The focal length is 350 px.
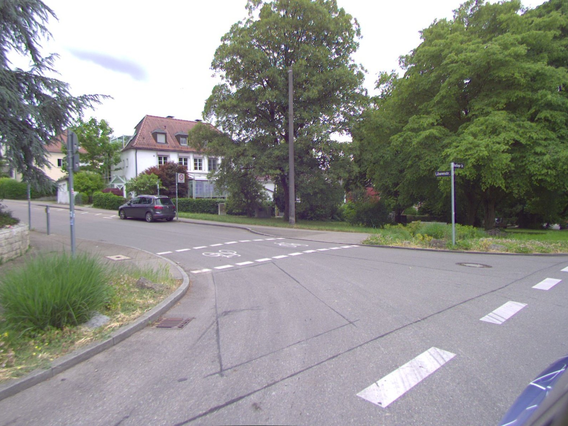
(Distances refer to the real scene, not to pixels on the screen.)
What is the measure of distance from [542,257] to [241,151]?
16.0m

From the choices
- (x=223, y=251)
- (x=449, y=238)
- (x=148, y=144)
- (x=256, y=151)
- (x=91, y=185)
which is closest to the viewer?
(x=223, y=251)

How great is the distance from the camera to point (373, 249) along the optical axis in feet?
40.9

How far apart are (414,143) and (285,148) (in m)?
7.51

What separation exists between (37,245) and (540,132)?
908 inches

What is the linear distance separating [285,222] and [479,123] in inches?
511

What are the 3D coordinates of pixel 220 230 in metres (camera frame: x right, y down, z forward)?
(-3.18, 0.85, 17.54)

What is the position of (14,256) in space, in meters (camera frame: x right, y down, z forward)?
(-7.52, 1.16, 9.32)

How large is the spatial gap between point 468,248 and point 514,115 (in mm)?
11137

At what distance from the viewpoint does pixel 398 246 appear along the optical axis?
13.1m

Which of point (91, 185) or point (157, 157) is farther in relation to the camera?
point (157, 157)

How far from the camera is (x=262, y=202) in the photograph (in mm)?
31543

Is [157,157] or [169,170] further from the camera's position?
[157,157]

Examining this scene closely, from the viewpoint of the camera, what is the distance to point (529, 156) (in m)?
18.6

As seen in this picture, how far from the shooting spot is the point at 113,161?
39.2m

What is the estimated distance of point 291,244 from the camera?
1326 centimetres

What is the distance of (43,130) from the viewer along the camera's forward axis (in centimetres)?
1052

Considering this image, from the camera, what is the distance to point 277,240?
47.0ft

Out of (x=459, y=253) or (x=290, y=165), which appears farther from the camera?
(x=290, y=165)

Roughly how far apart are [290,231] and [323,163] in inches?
319

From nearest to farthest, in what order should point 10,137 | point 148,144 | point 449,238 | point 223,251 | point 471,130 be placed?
point 10,137 < point 223,251 < point 449,238 < point 471,130 < point 148,144

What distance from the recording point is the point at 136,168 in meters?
37.3

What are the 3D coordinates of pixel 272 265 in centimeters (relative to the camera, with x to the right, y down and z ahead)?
(-31, 130, 916)
